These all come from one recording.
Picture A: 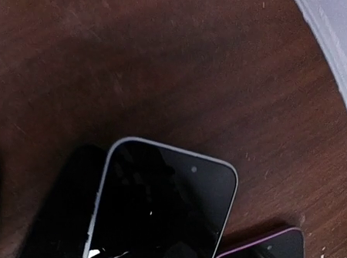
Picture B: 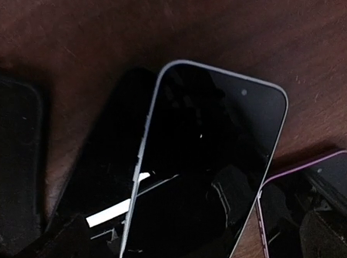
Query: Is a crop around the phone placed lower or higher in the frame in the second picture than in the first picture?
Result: higher
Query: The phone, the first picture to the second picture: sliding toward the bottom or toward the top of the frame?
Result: toward the top
